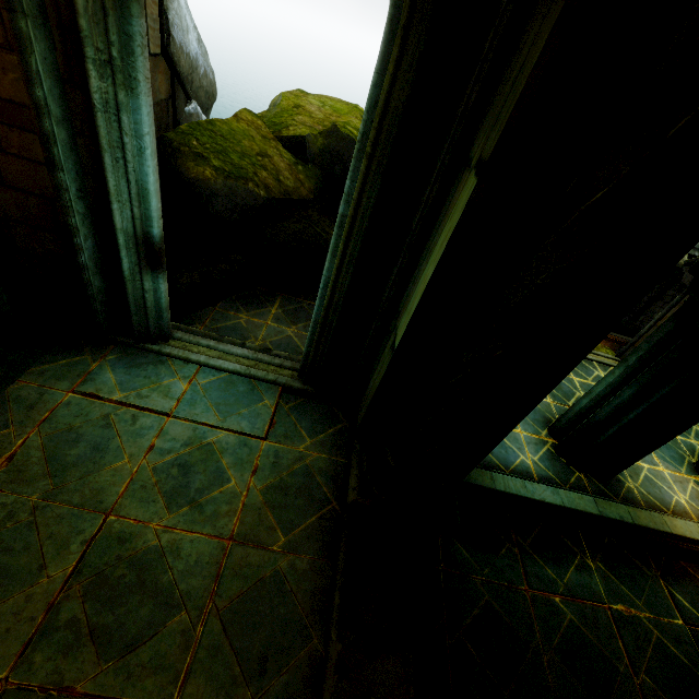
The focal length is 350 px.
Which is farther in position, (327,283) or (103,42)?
(327,283)

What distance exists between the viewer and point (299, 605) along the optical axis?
299 centimetres

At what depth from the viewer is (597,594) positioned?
4566 mm

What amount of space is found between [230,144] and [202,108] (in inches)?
194

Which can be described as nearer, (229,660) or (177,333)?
(229,660)

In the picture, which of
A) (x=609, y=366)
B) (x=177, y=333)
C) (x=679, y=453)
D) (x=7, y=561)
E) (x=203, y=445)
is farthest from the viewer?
(x=609, y=366)

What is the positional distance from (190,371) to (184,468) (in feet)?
4.28

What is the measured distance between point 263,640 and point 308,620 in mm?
375

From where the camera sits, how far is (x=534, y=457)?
18.9ft

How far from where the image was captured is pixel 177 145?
5.86 m

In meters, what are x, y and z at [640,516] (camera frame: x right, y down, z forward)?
(4.37, 2.50, 5.25)

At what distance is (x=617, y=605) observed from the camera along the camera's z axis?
4.55 m

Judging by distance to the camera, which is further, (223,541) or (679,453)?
(679,453)

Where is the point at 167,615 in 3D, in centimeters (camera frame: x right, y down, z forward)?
(-143, 209, 275)

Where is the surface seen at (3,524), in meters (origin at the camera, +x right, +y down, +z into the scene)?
(-2.83, 1.43, 2.86)

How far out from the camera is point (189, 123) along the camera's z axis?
244 inches

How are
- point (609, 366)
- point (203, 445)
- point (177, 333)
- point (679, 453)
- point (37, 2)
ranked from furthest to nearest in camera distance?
1. point (609, 366)
2. point (679, 453)
3. point (177, 333)
4. point (203, 445)
5. point (37, 2)

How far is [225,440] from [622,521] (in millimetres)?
5688

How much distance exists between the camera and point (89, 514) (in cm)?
306

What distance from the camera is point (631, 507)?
5.33 m

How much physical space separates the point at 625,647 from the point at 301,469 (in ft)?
14.6

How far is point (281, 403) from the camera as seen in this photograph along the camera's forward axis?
179 inches

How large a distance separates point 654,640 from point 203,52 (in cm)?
1464
